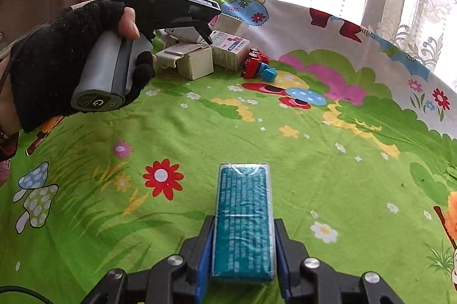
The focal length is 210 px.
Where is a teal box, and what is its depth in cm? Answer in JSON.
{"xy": [244, 238], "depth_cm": 9.4}
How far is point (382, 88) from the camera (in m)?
0.25
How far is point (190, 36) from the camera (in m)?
0.25
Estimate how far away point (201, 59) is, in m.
0.25
